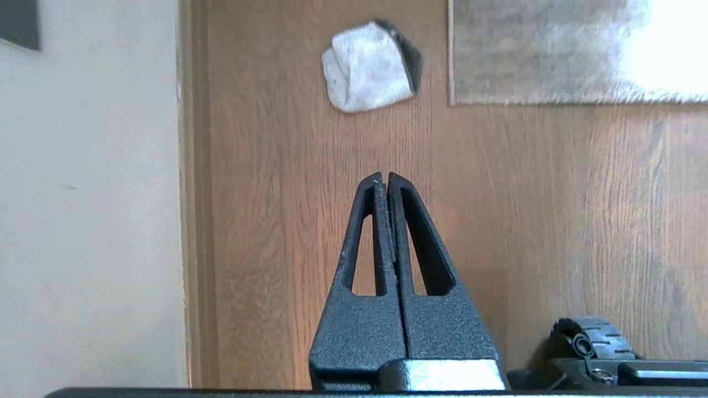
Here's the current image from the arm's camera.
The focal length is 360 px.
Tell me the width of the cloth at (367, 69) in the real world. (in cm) about 16.2 cm
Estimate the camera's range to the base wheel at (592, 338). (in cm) about 50.2 cm
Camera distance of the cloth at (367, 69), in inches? about 21.7 in
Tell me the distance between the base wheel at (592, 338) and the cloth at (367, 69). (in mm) about 504 mm
